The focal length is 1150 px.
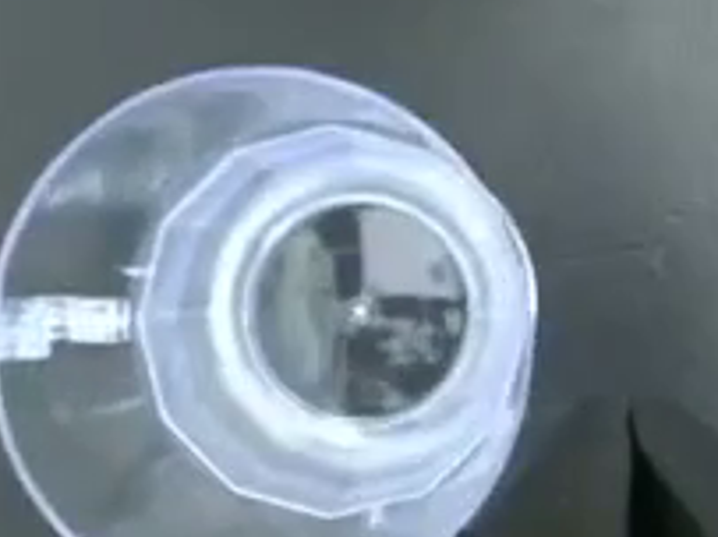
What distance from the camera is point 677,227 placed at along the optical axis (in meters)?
0.22

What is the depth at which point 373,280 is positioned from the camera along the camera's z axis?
0.23 metres

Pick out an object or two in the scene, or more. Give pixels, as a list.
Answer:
- glass cup [263,333]

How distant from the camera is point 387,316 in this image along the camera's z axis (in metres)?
0.23

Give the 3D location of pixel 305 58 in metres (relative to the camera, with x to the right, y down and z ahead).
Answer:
(-0.010, -0.043, 0.235)

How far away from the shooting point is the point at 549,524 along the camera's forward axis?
0.07 meters

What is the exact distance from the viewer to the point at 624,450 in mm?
89

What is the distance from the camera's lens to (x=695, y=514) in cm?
7.6

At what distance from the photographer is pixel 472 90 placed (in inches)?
8.96

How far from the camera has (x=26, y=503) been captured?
251 millimetres
